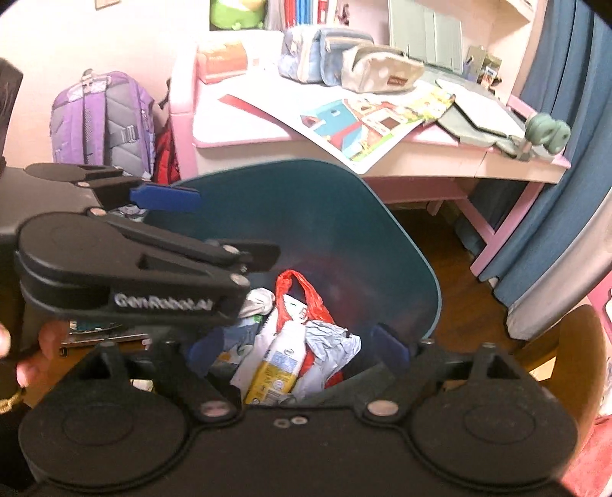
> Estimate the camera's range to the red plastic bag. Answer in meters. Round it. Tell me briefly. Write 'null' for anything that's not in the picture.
About 0.41 meters from the camera.
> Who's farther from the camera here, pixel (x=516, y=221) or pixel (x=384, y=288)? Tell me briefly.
I think pixel (x=516, y=221).
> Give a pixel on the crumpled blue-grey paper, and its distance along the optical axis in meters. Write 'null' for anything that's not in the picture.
(x=328, y=344), 0.34 meters
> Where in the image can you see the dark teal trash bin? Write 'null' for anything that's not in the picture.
(x=344, y=213)
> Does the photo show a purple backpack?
yes
